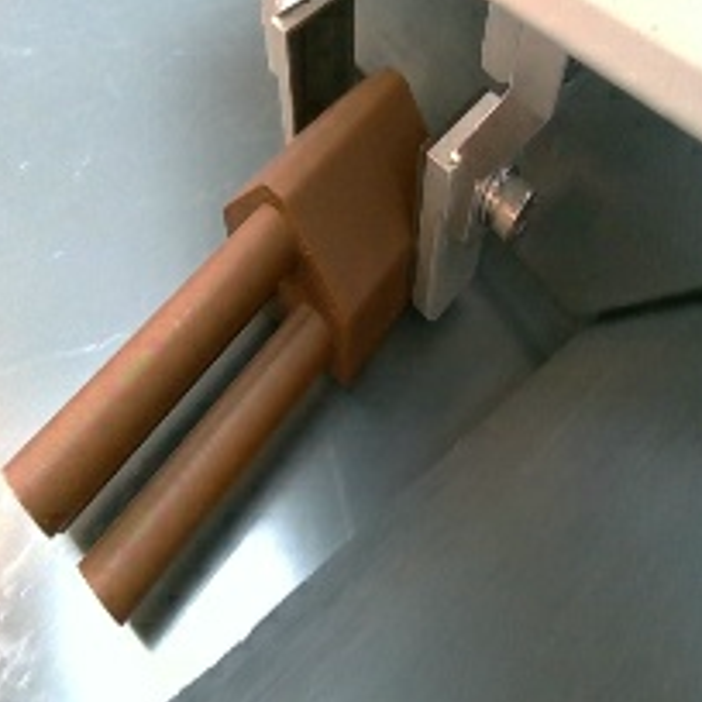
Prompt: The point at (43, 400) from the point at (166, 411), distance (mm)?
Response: 48mm.

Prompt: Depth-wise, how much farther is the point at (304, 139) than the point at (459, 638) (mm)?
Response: 35mm.

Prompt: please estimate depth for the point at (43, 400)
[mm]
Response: 132mm.

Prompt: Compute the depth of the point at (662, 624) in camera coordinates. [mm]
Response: 69mm.

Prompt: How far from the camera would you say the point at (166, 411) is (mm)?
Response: 106mm.

